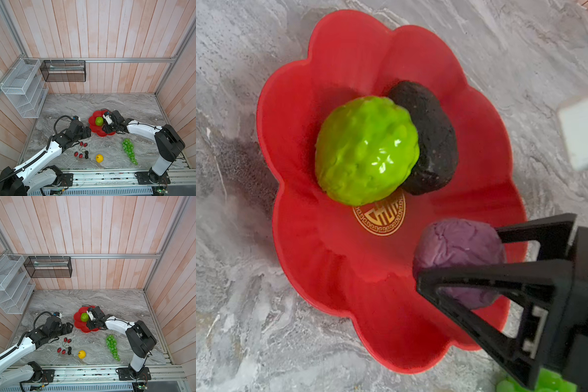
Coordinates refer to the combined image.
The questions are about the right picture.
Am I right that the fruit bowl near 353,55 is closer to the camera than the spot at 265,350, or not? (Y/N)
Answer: N
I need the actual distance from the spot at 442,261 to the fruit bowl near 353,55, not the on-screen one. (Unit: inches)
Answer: ~6.5 in
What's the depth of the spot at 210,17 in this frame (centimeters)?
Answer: ~24.4 cm
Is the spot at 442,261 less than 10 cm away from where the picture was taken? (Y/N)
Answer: N
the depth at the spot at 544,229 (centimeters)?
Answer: ~24.7 cm
